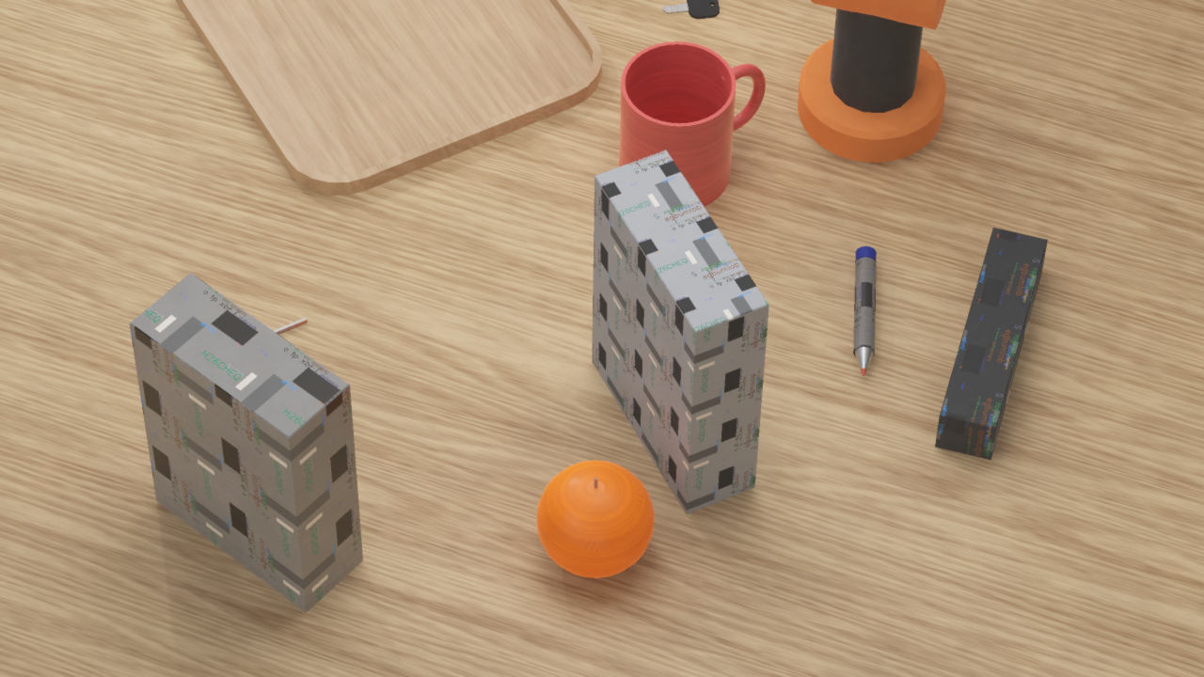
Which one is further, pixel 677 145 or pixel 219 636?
pixel 677 145

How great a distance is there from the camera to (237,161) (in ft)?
8.927

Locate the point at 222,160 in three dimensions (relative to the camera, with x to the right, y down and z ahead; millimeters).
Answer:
(-298, -140, 2721)

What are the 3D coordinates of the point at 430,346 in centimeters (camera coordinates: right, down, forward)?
(-12.9, 0.6, 260.8)

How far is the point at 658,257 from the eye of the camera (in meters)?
2.387

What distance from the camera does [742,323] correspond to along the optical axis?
2.365 m

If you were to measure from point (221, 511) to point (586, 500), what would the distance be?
0.848 ft

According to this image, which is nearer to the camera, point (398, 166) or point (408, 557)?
point (408, 557)

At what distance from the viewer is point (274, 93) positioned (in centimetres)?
276.2

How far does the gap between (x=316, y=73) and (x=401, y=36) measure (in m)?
0.078

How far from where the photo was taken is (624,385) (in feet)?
8.346

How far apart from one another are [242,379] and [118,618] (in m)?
0.237

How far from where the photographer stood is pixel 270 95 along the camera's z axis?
108.68 inches

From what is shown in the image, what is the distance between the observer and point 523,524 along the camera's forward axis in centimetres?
250.8

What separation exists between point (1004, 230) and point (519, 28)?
44.5cm

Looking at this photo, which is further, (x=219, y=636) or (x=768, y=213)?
(x=768, y=213)

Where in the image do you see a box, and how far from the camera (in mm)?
[677, 331], 2382 mm

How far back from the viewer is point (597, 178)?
243.1cm
